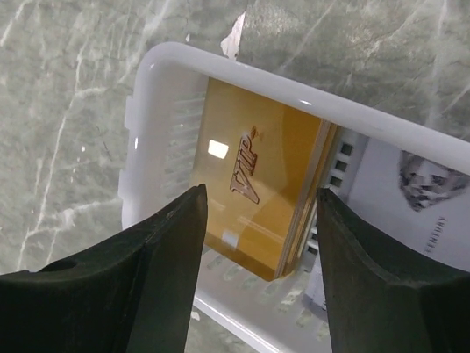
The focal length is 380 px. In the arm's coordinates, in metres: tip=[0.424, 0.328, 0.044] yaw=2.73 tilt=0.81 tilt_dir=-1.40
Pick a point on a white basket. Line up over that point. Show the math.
White basket: pixel (254, 306)
Spot straight below the gripper: (275, 185)
Error right in the image ≈ -0.011 m
Error up in the image ≈ -0.062 m
Image right, in the arm's axes = (cos(yaw), sin(yaw)) = (cos(2.73), sin(2.73)) = (-0.916, 0.400)
Image up, in the arm's axes = (-sin(yaw), cos(yaw)) = (-0.400, -0.916)
Move = error right × image right + error up × image up = -0.011 × (-0.916, 0.400) + (-0.062) × (-0.400, -0.916) = (0.035, 0.052) m
Target = tip + move = (0.424, 0.328) + (0.035, 0.052) = (0.459, 0.380) m
Distance to move = √(0.035² + 0.052²) = 0.063 m
Lined up before moving (within 0.02 m)? 0.063 ≥ 0.02, so no
